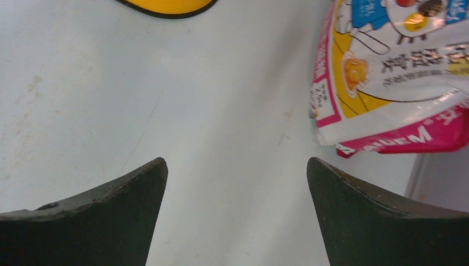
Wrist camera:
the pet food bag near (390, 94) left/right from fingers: right by 174mm
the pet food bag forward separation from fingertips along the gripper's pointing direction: 122mm
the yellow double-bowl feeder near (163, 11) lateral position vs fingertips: left by 120mm
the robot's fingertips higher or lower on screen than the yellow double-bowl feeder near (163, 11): lower
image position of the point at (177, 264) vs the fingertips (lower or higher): lower
